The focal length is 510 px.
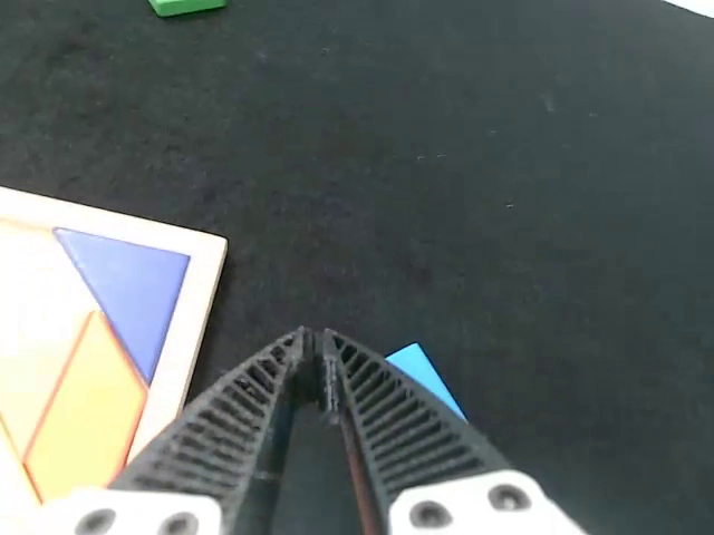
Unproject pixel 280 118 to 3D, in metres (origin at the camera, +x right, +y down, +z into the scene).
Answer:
(-0.031, -0.063, 0.228)

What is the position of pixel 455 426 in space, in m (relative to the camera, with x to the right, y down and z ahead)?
(0.019, 0.030, 0.091)

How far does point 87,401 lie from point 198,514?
103 millimetres

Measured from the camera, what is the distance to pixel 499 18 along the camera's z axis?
303mm

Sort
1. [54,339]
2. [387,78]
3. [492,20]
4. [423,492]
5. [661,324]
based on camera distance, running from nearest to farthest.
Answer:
[423,492] → [54,339] → [661,324] → [387,78] → [492,20]

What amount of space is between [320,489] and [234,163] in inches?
5.11

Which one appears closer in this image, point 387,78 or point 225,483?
point 225,483

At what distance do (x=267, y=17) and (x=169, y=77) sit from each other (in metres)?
0.068

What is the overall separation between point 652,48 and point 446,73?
6.11 inches

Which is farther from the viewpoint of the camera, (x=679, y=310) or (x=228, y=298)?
(x=679, y=310)

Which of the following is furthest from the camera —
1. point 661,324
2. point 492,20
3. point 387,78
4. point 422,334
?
point 492,20

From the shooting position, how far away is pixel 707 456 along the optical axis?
0.193 m

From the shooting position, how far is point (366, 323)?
189mm

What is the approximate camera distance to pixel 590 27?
31.9 centimetres

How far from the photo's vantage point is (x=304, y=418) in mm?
170

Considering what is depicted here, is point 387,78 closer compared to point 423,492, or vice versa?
point 423,492

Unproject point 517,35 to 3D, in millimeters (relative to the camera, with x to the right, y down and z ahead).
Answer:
(98, -132, 298)

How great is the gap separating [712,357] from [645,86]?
6.63 inches

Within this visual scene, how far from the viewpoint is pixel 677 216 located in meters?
0.251

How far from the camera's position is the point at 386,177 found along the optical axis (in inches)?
8.83

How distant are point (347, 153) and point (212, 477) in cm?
16.8

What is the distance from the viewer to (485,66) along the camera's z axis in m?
0.278

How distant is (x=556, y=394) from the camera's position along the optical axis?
19.2 centimetres
